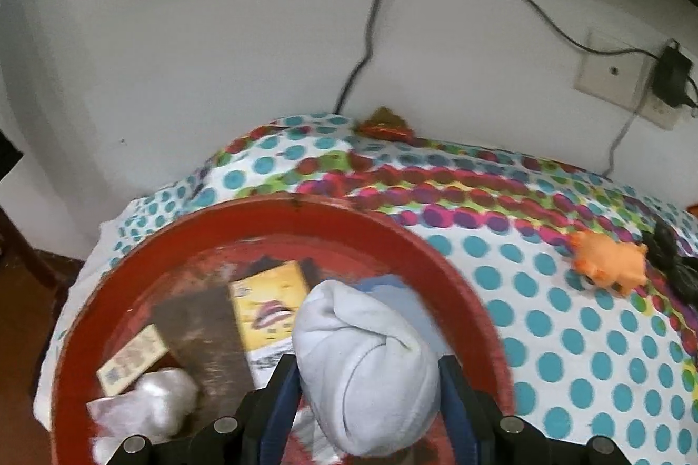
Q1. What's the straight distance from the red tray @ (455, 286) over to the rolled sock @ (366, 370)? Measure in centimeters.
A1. It comes to 12.1 cm.

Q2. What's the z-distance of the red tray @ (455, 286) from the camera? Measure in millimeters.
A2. About 202 mm from the camera.

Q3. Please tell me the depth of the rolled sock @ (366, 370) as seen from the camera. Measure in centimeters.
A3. I'd estimate 9.7 cm.

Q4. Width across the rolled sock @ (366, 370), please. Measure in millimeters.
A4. Maybe 45 mm.

